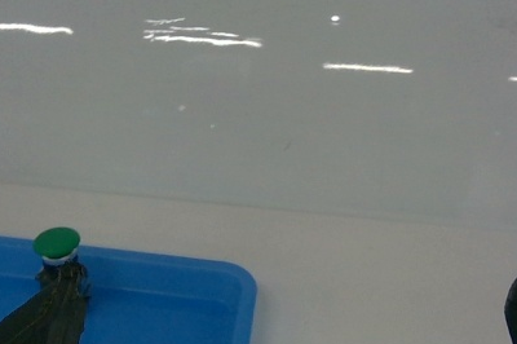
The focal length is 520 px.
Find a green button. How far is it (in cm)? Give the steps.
Pixel: (60, 242)
Opposite edges: (34, 243), (78, 243)
Size in pixels = 78 - 34 = 44 px
Actual size ≈ 3.7 cm
Distance from the camera = focal length · actual size / size in pixels = 520 · 3.7 / 44 = 43.7 cm
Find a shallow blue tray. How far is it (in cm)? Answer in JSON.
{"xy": [168, 317], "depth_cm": 46.5}
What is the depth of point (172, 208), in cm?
62.4
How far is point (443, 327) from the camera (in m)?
0.473
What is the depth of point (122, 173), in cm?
66.4
